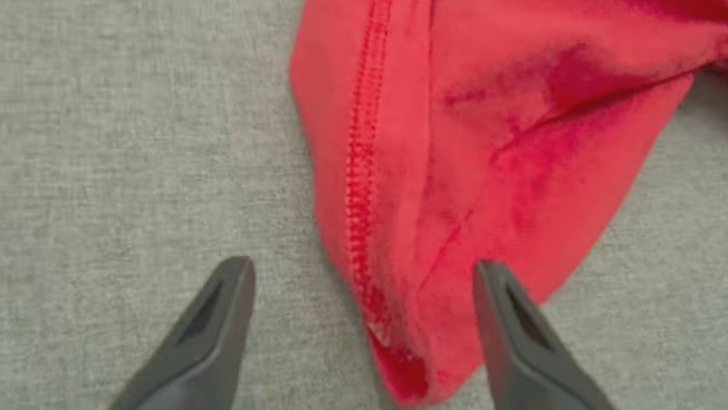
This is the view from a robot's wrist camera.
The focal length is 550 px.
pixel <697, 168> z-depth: 188 millimeters
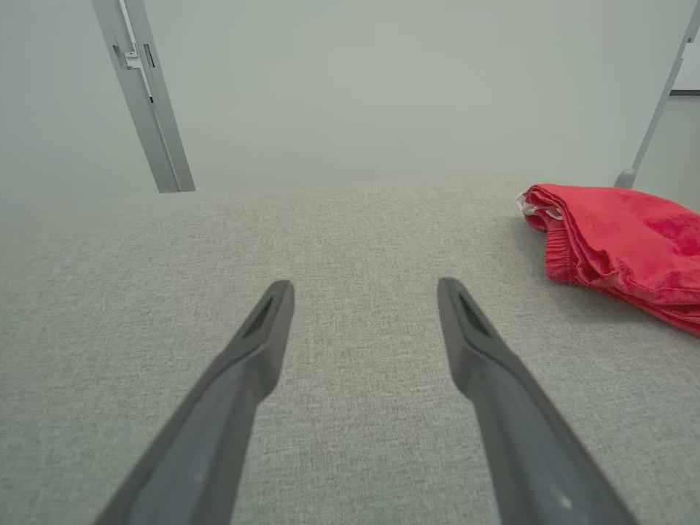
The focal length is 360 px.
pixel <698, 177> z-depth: 1699 millimeters
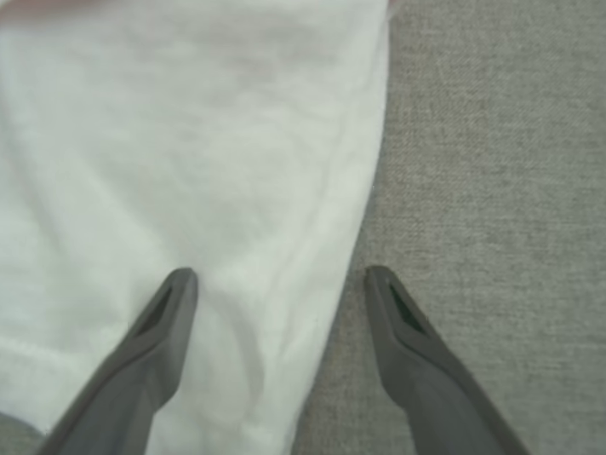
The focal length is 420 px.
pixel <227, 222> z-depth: 93 millimeters
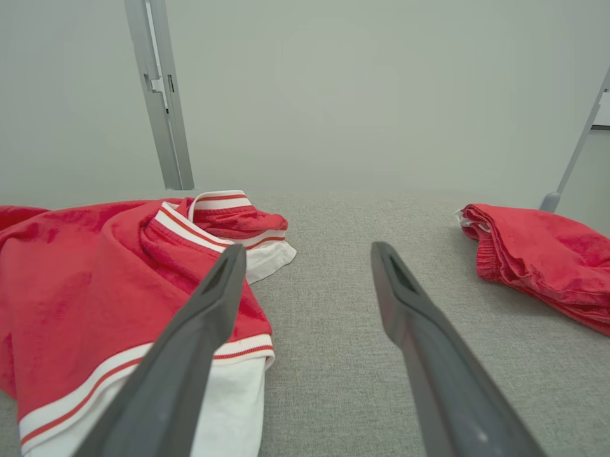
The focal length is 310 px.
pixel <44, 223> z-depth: 268 millimeters
